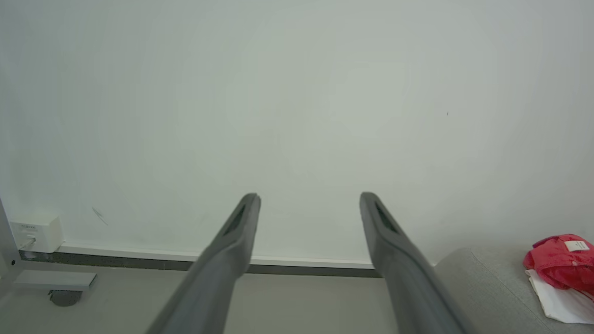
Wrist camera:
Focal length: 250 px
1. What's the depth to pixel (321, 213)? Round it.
74cm
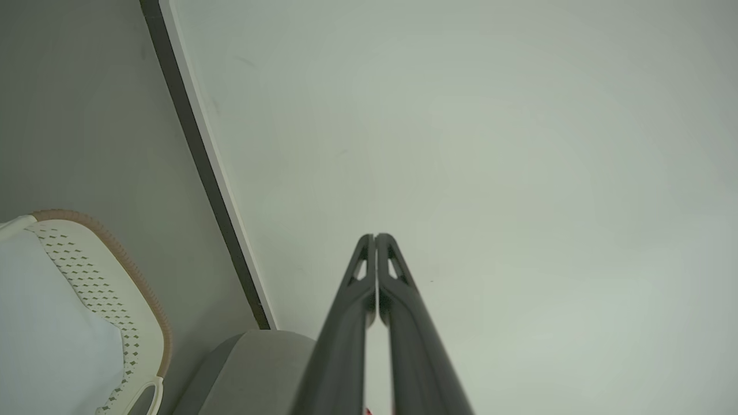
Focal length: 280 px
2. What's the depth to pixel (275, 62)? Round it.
58cm
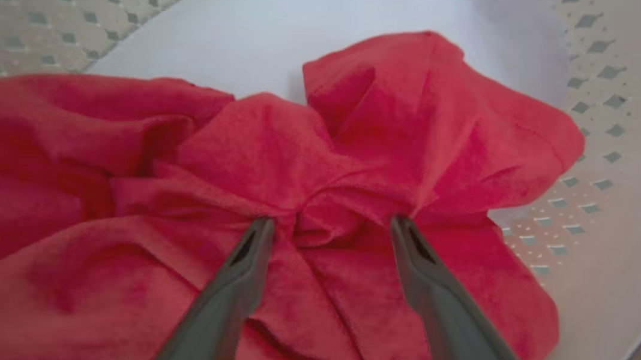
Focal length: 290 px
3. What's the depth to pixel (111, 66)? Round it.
15cm
